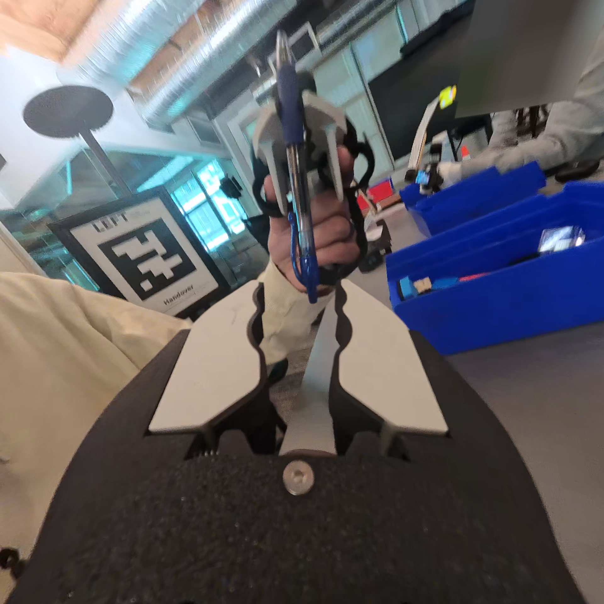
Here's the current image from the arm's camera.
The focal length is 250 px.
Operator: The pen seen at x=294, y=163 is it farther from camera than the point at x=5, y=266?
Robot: nope
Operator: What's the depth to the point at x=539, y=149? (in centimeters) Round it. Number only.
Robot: 77
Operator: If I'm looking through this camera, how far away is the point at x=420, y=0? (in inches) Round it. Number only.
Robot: 133
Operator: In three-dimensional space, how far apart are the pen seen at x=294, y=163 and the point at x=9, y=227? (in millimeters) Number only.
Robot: 4311
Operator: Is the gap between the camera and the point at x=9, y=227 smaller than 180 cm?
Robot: nope
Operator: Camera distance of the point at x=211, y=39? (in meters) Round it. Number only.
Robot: 2.59
